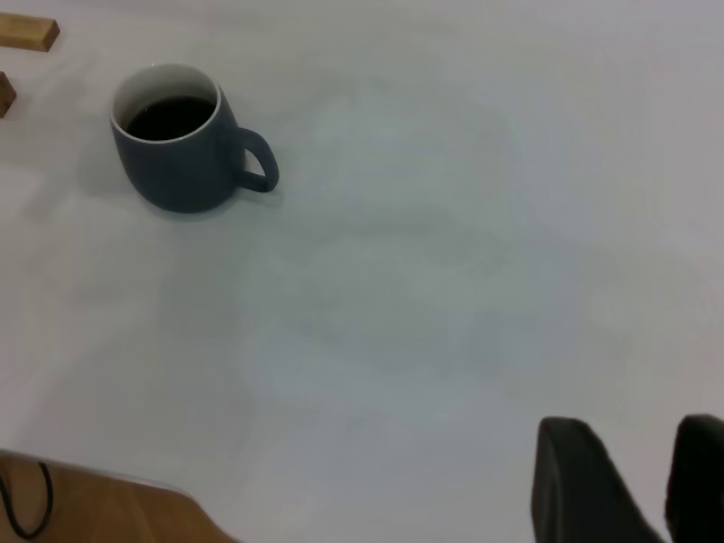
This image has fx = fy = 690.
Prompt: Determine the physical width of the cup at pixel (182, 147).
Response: 9.3 cm.

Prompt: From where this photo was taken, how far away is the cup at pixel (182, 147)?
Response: 51.5 cm.

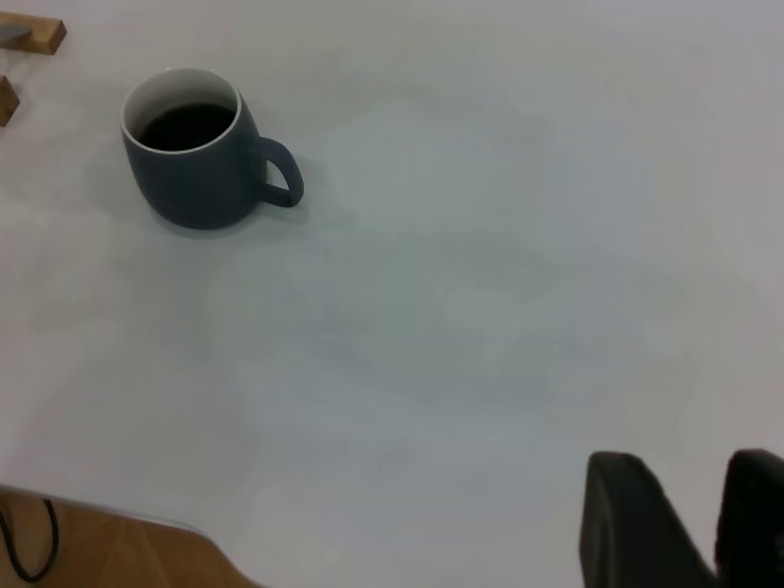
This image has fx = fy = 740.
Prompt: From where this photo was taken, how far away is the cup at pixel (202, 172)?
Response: 52.4 cm.

